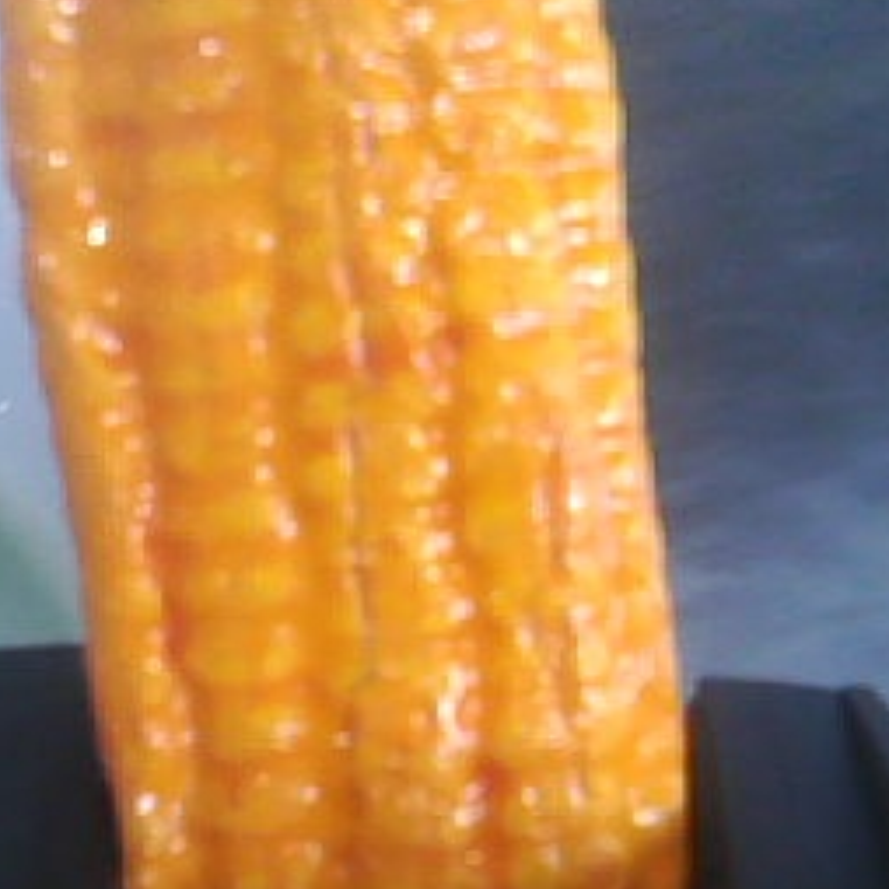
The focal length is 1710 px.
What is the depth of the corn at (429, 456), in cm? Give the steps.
Actual span ≈ 3.3 cm
Edge pixels: (72, 493), (643, 434)
Span in the image = √((643 − 72)² + (493 − 434)²) = 574 px
Depth = focal length × actual span ÷ span in the image = 1710 × 3.3 ÷ 574 = 9.8 cm
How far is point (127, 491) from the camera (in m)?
0.094
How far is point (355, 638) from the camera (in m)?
0.093
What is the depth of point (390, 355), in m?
0.093
